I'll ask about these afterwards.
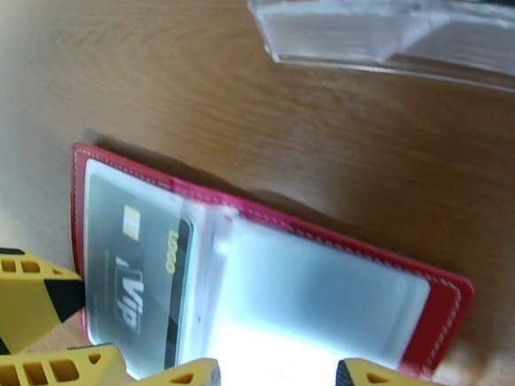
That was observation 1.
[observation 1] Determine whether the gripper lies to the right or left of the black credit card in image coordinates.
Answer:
right
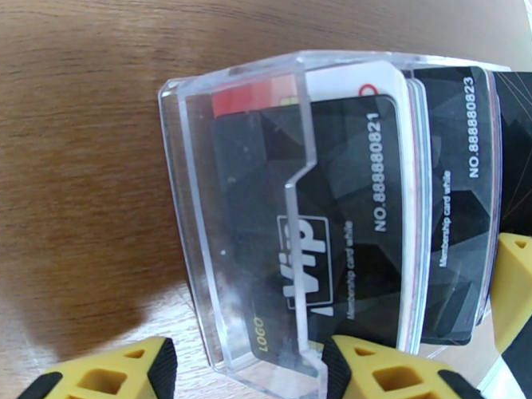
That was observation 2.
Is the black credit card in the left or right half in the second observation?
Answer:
right
